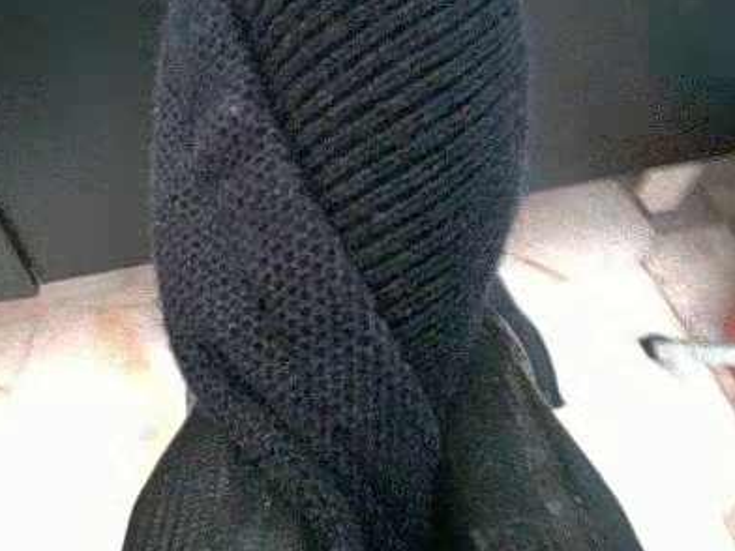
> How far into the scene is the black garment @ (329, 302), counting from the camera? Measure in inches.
approx. 2.3 in
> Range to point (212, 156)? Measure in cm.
approx. 6.0 cm
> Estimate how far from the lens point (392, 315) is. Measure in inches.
approx. 2.4 in
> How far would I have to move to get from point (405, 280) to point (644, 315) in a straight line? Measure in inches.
approx. 37.5 in
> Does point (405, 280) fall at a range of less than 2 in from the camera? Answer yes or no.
no
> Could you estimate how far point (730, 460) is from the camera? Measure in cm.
approx. 86.8 cm
